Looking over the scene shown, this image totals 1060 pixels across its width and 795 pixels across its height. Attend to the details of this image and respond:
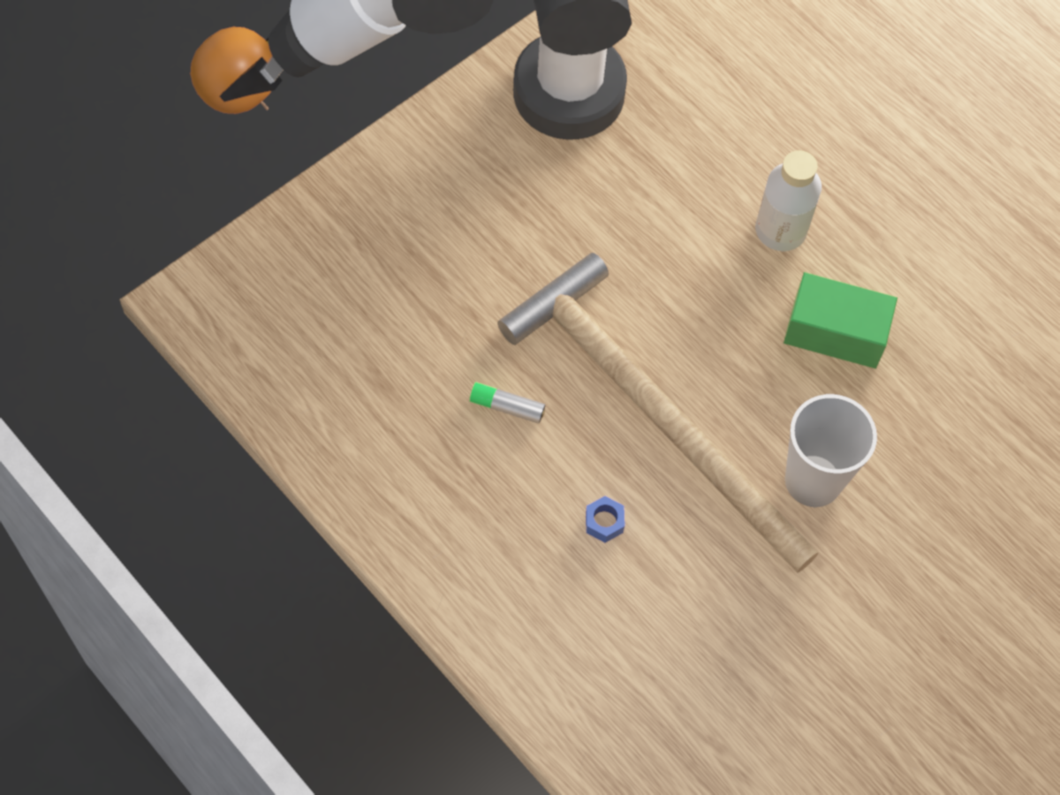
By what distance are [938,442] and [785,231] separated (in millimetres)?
234

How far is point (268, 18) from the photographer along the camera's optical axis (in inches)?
106.20

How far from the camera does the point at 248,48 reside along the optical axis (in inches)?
65.41

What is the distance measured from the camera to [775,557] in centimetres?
159.4

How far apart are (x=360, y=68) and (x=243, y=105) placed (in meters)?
1.008

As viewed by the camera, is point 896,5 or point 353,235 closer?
point 353,235

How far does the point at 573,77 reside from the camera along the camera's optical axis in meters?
1.714

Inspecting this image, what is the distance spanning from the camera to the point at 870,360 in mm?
1664

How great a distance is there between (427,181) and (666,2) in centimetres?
31.4

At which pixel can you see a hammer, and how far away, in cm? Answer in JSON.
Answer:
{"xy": [652, 400], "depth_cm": 162.7}

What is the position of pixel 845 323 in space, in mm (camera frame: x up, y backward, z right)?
(65, -1641, 278)

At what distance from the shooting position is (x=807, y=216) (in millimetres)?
1679

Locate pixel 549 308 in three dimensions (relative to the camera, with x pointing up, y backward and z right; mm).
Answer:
(79, -1666, 18)

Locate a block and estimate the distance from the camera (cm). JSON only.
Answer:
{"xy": [840, 320], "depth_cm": 164.2}

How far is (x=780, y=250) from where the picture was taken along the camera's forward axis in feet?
5.658

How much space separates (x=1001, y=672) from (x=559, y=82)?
65.9cm

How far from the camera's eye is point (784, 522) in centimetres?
158.3

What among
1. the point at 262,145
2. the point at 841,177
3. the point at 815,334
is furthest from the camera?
the point at 262,145

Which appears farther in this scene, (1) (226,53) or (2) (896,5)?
(2) (896,5)
